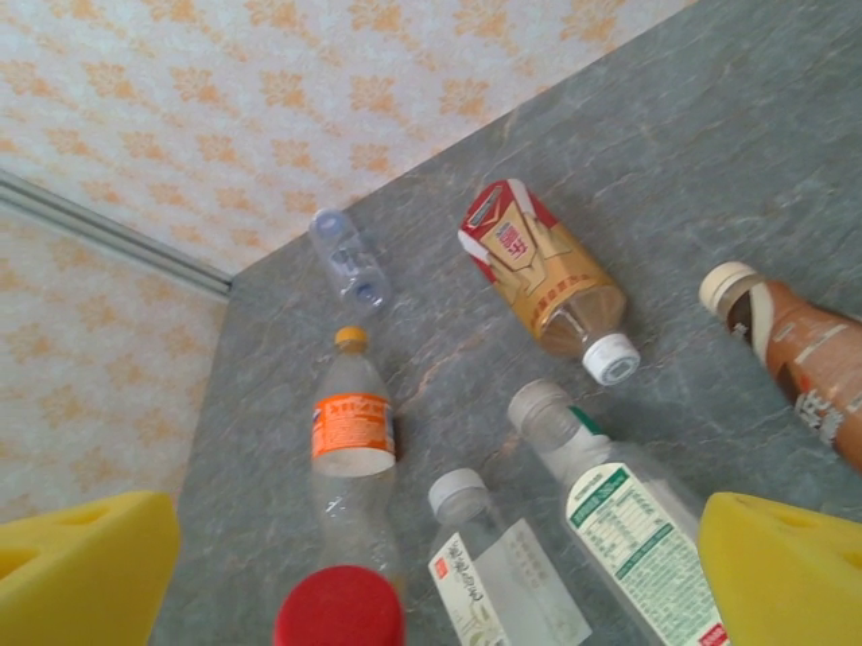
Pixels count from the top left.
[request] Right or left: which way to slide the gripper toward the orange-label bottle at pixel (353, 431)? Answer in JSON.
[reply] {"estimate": "left"}
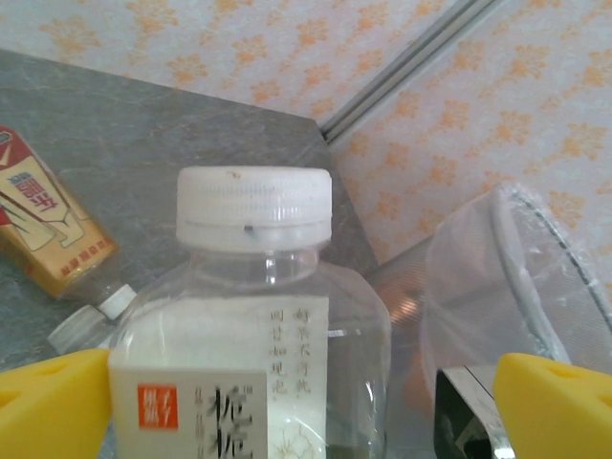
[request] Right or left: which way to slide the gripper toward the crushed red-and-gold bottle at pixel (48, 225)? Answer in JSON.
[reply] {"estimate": "left"}
